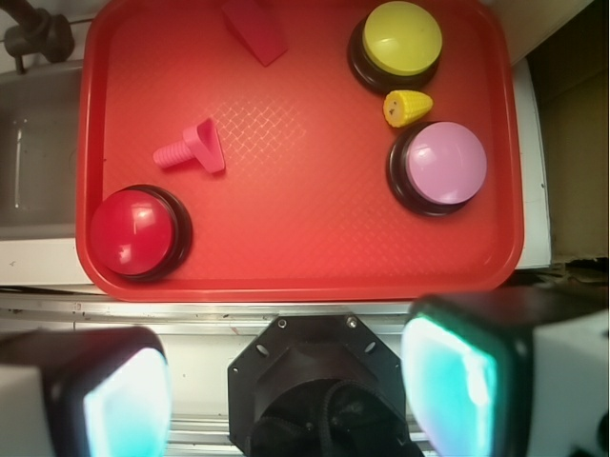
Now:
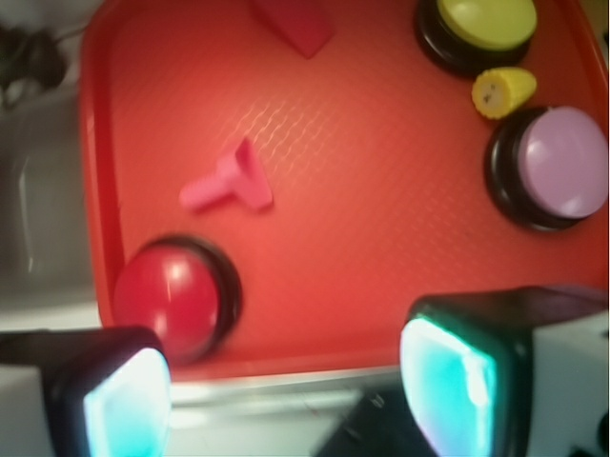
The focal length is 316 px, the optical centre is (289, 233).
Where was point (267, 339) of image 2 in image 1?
[207, 276]
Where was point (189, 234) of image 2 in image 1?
[156, 187]
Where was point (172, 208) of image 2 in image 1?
[145, 167]
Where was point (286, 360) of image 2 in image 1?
[220, 292]
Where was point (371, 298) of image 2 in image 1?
[291, 251]
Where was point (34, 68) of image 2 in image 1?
[48, 43]
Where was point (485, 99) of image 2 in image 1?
[390, 112]
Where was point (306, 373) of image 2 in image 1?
[235, 305]
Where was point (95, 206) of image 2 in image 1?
[84, 157]
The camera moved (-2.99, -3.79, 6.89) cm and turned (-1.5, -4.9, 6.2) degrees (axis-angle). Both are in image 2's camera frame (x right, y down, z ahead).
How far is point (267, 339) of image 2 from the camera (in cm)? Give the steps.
Match in image 1: (207, 276)
Lens distortion: small
With the camera's turn undone = (207, 276) rotated by (1.5, 4.9, -6.2) degrees = (240, 274)
Parallax in y = 274 - 339 = -65 px
Pixels from centre = 274 - 233 = 41 px
Depth = (focal length * move down - pixels from centre * move ahead) / parallax = (316 * (-3.79) - 41 * 6.89) / (-65) = (-1197.64 - 282.49) / (-65) = -1480.13 / (-65) = 22.8 cm
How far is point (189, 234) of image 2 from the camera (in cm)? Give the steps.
Match in image 1: (156, 187)
Lens distortion: small
With the camera's turn undone = (156, 187) rotated by (1.5, 4.9, -6.2) degrees = (182, 193)
Parallax in y = 193 - 234 = -41 px
Pixels from centre = 193 - 233 = -40 px
Depth = (focal length * move down - pixels from centre * move ahead) / parallax = (316 * (-3.79) - (-40) * 6.89) / (-41) = (-1197.64 - (-275.6)) / (-41) = -922.04 / (-41) = 22.5 cm
